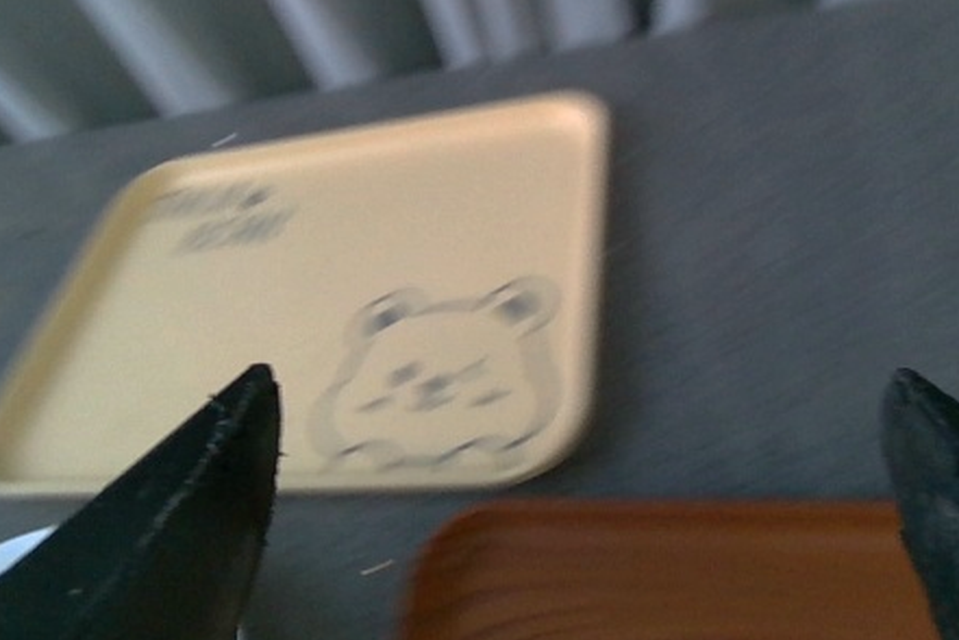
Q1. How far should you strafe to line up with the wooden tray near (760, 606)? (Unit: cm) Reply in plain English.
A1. The lateral shift required before the jaws line up with the wooden tray near (760, 606) is 7.0 centimetres to the right.

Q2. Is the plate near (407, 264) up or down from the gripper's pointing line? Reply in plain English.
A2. To aim directly at the plate near (407, 264), the end effector must shift, in its own frame, down.

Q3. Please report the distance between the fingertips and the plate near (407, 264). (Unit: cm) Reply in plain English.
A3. Straight-line range from the fingertips to the plate near (407, 264): 34.2 centimetres.

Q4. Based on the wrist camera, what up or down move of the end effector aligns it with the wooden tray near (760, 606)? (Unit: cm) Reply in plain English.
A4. For the arm to point straight at the wooden tray near (760, 606), its up/down shift in the gripper's own frame is 17.8 centimetres down.

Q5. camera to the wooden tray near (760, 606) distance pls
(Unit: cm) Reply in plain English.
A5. From the lens, the wooden tray near (760, 606) is about 27.2 centimetres away.

